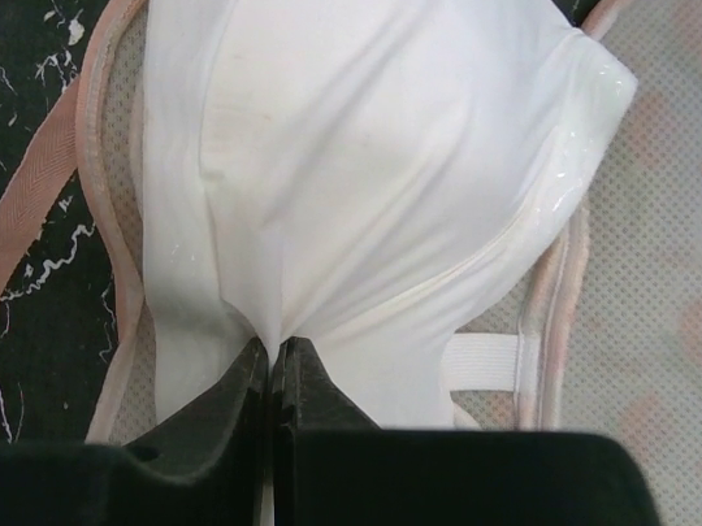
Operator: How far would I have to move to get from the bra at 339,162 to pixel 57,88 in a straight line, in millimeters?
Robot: 117
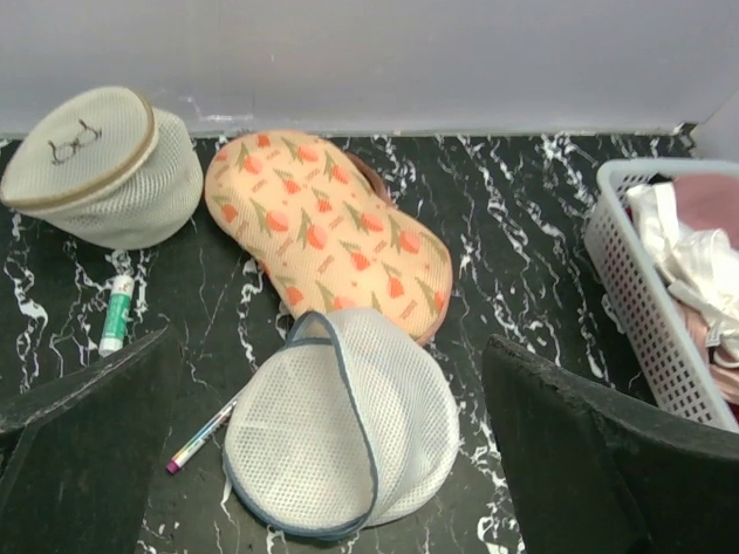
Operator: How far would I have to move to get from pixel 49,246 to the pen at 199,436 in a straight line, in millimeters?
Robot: 260
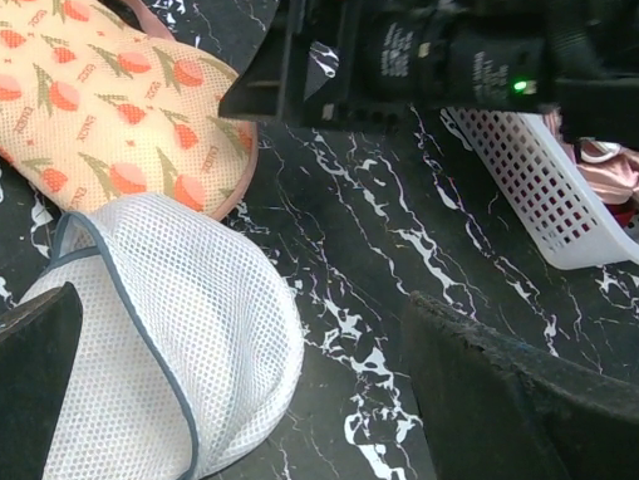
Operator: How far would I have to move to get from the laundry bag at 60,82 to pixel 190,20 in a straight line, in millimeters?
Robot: 177
